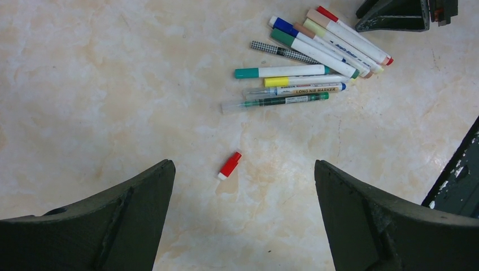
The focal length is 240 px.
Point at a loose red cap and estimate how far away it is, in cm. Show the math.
Position in the image: (230, 165)
Opposite edges: (220, 178), (239, 152)
Size in the image = sqrt((239 - 220)^2 + (178 - 152)^2) = 32 px
Physical size: about 4.1 cm
Depth = focal length * physical size / size in the image = 240 * 4.1 / 32 = 30.7 cm
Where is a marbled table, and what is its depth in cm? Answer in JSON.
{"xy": [113, 84], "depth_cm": 31.5}
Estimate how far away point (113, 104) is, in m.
0.315
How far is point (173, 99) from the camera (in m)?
0.319
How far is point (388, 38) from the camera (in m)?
0.331
